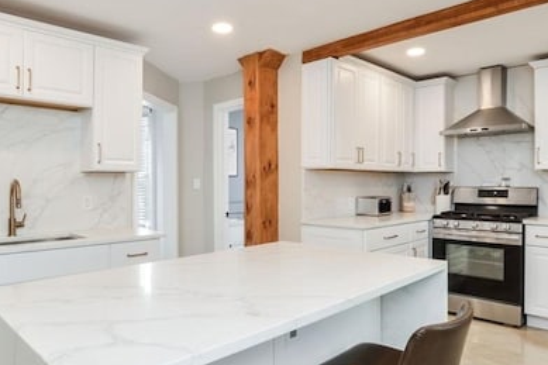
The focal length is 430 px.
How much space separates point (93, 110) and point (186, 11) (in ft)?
3.13

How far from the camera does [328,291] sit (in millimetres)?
1387

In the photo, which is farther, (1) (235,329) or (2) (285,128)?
(2) (285,128)

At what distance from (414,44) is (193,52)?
1.87 m

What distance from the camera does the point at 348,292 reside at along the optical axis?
1378 mm

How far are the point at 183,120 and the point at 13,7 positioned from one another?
2194mm

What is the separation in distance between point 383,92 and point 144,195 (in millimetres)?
3256

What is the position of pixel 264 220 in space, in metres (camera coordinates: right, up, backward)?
(-0.09, -0.33, -3.74)

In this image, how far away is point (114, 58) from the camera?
3070mm

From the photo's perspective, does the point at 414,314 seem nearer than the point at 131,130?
Yes

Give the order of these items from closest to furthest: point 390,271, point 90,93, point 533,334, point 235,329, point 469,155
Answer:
point 235,329 < point 390,271 < point 90,93 < point 533,334 < point 469,155

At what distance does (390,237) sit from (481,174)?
62.4 inches

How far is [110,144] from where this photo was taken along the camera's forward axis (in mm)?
3096

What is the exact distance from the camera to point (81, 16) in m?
2.84

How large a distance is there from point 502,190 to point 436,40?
1.81 m

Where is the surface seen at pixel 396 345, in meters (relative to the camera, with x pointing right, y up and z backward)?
(0.55, -0.74, -1.96)

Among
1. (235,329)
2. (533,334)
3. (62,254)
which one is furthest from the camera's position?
(533,334)

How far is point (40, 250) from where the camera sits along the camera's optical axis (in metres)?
2.40

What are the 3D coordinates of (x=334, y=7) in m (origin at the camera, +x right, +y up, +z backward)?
(0.39, 1.14, -2.80)

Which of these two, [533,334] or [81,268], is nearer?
[81,268]

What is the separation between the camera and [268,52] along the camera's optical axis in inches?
144

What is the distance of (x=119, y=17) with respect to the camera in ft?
9.46

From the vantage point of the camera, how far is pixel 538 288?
11.9 feet
